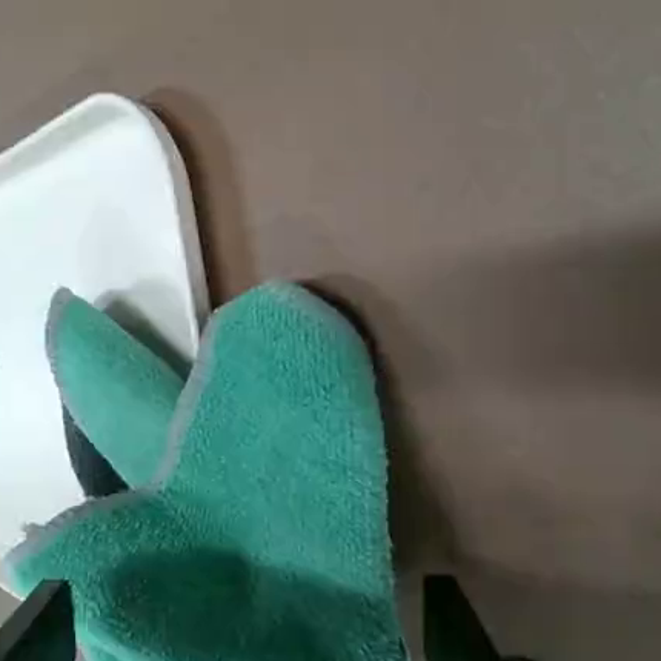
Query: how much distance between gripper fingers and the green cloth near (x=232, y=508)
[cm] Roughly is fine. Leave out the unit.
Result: 2
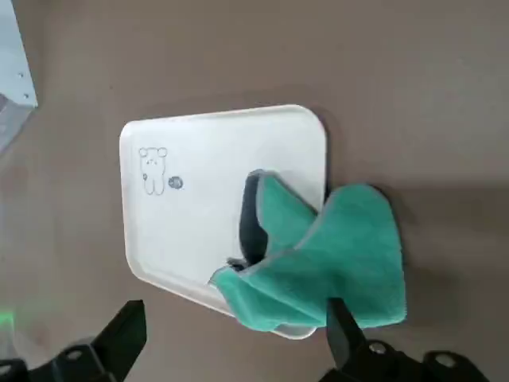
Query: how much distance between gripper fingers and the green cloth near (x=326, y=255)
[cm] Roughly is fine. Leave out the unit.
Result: 11
